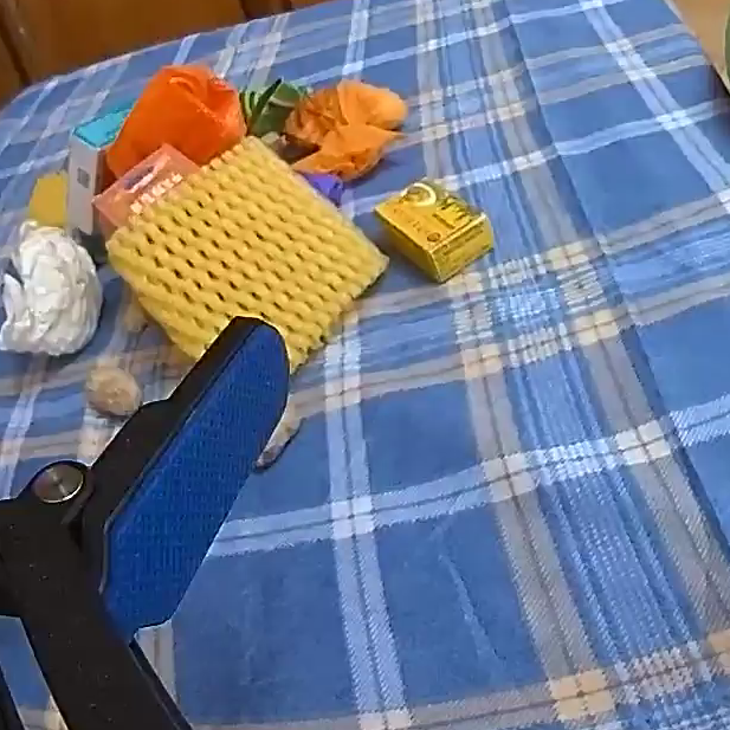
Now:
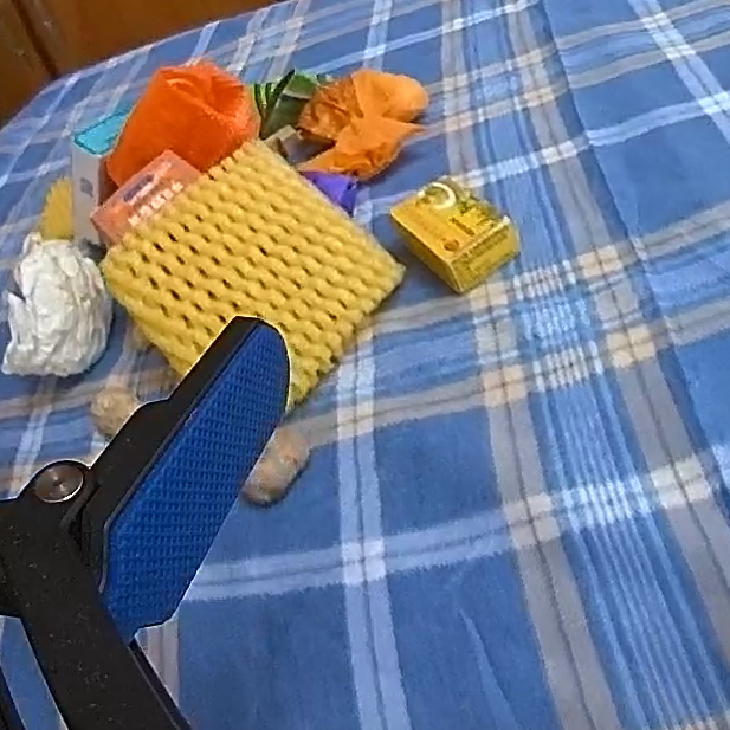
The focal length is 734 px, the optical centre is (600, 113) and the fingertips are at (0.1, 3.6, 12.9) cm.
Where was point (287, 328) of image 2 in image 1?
[281, 309]
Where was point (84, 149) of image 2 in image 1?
[84, 142]
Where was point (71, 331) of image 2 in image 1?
[67, 311]
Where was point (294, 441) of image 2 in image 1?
[286, 410]
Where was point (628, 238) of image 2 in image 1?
[594, 235]
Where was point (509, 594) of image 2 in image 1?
[489, 543]
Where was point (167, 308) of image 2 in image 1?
[169, 285]
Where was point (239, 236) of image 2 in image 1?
[237, 221]
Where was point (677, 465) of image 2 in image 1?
[640, 428]
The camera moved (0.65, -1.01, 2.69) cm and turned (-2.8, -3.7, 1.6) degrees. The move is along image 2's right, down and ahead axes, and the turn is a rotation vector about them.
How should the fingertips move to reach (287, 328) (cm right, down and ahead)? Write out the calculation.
Same point in image 1: (281, 309)
Lens distortion: large, but it has little effect on this depth
With the camera's turn undone = (281, 309) rotated by (2.8, 3.7, -1.6) degrees = (344, 274)
Parallax in x = 344 - 287 = 57 px
Pixels from centre = 344 - 600 = -256 px
Depth = (focal length * move right - pixels from centre * move ahead) / parallax = (734 * 0.65 - (-256) * 2.69) / 57 = (477.1 - (-688.64)) / 57 = 1165.74 / 57 = 20.5 cm
Right of the camera: about -9.7 cm
Down from the camera: about 6.6 cm
From the fingertips = (right, down, depth) - fingertips = (-9.7, 6.6, 20.5) - (0.1, 3.6, 12.9) = (-9.8, 3.0, 7.6) cm
Between the fingers? no
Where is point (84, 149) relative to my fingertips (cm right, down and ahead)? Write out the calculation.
Same point in image 1: (84, 142)
Lens distortion: large, but it has little effect on this depth
With the camera's turn undone = (84, 142) rotated by (2.8, 3.7, -1.6) degrees = (153, 119)
Parallax in x = 153 - 84 = 69 px
Pixels from centre = 153 - 600 = -447 px
Depth = (focal length * move right - pixels from centre * move ahead) / parallax = (734 * 0.65 - (-447) * 2.69) / 69 = (477.1 - (-1202.43)) / 69 = 1679.53 / 69 = 24.3 cm
Right of the camera: about -20.9 cm
Down from the camera: about 1.5 cm
From the fingertips = (right, down, depth) - fingertips = (-20.9, 1.5, 24.3) - (0.1, 3.6, 12.9) = (-21.0, -2.1, 11.4) cm
Between the fingers? no
